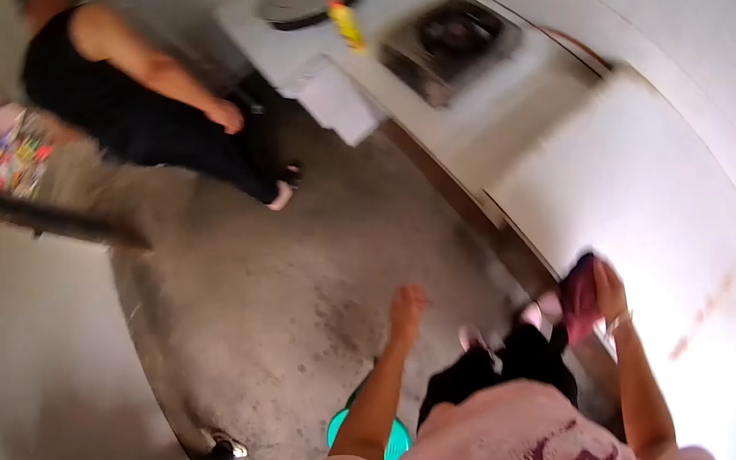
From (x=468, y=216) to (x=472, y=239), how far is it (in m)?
0.109

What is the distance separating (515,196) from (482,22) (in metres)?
0.578

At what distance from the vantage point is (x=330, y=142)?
5.629 feet

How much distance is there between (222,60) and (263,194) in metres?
0.792

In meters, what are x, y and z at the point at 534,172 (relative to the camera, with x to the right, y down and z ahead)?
(0.347, -0.124, 0.627)

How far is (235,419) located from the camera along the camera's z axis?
5.172 ft

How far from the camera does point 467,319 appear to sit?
132.3 centimetres

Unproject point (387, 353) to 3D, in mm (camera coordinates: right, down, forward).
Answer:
(30, 195, 501)

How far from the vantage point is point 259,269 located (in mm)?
1742

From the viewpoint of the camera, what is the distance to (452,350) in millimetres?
1306

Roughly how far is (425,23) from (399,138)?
773 millimetres

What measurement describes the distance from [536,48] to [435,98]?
1.218 ft

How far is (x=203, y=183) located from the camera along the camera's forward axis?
5.582 feet

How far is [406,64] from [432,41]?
0.106 meters

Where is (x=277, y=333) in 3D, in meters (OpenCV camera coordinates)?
(-0.484, 0.537, 1.641)

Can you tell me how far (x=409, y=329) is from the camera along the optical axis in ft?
1.732

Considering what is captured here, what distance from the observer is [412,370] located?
1.371 metres

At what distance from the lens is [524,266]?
4.158 feet
